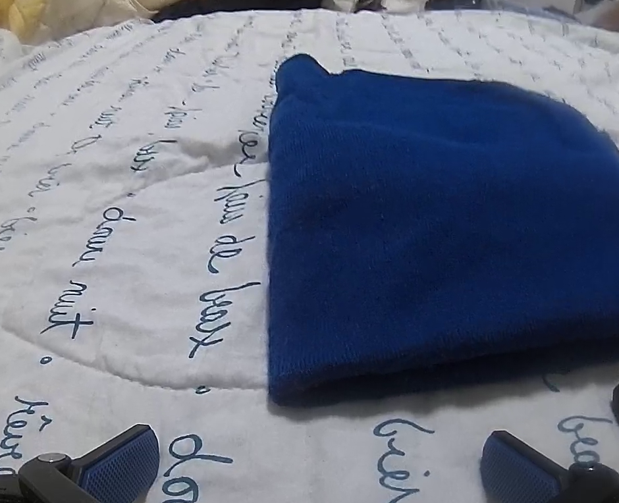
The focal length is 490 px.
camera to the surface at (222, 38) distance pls 0.576 m
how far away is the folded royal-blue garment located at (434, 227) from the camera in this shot 0.190 m
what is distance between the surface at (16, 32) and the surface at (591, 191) 0.867 m
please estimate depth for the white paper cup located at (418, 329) can't see any white paper cup
